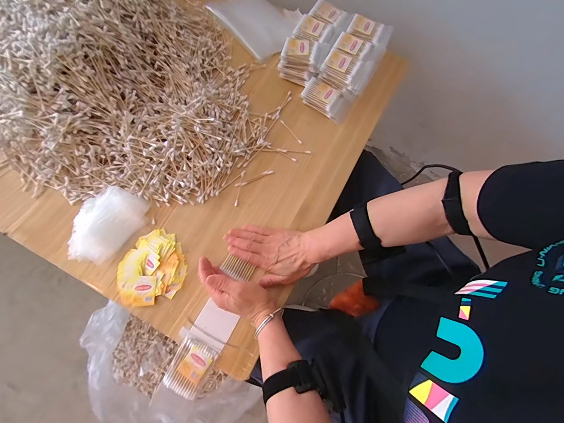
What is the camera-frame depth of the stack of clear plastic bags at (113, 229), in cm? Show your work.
Edges: (69, 258), (136, 194)
Actual size parallel to the image plane ≈ 17.2 cm
Size in pixels = √((136 - 69)² + (258 - 194)²) = 93 px
Focal length ≈ 250 px
Depth = focal length · actual size / size in pixels = 250 · 17.2 / 93 = 46.2 cm
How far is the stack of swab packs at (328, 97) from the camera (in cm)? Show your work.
Edges: (304, 87), (347, 113)
Actual size parallel to the image plane ≈ 10.8 cm
Size in pixels = √((347 - 304)² + (113 - 87)²) = 50 px
Depth = focal length · actual size / size in pixels = 250 · 10.8 / 50 = 54.0 cm
